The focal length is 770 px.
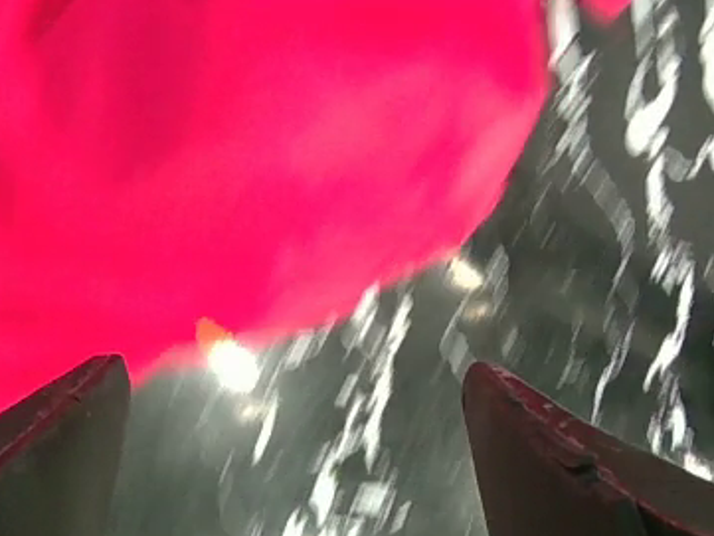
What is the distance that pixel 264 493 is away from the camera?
270mm

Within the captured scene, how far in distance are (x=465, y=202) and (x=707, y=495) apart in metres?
0.12

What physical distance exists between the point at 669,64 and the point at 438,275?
0.396 ft

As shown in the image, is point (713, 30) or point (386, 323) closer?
point (386, 323)

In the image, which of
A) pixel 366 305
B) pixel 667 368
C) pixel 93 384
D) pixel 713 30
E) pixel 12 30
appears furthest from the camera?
pixel 667 368

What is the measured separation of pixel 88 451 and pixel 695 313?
0.29 metres

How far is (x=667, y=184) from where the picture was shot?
0.31 meters

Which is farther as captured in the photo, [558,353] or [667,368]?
[667,368]

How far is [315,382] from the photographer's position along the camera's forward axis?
26.8 centimetres

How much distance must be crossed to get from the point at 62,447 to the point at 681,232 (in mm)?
279

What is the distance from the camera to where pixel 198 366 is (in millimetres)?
247

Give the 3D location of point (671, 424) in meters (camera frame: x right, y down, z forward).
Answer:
(0.139, 0.069, 0.349)

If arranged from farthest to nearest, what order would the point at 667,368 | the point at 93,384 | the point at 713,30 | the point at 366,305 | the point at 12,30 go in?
the point at 667,368
the point at 713,30
the point at 366,305
the point at 12,30
the point at 93,384

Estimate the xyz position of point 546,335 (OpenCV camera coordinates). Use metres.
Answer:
(0.074, 0.026, 0.306)

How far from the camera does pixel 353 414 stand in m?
0.28

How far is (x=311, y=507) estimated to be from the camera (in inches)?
11.01

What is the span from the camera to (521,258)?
0.29m

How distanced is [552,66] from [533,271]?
7.5 centimetres

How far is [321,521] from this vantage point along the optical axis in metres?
0.28

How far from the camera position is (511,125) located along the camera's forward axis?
0.19 m

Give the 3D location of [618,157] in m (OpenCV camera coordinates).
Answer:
(0.098, -0.042, 0.299)

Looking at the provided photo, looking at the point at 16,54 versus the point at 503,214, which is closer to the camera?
the point at 16,54

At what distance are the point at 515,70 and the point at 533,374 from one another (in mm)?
156
